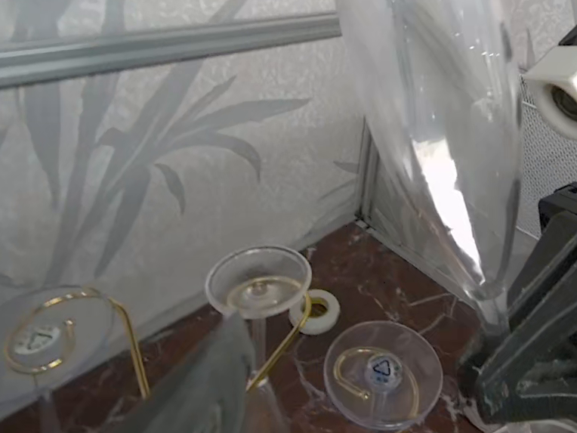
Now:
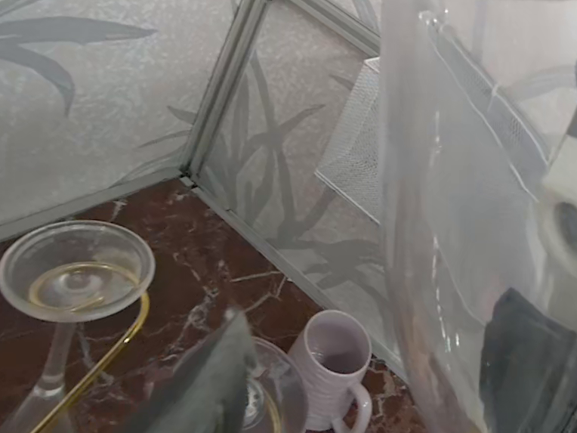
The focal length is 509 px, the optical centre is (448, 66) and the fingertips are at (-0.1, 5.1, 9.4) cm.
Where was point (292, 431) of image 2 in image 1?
[428, 395]
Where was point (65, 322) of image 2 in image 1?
[250, 320]
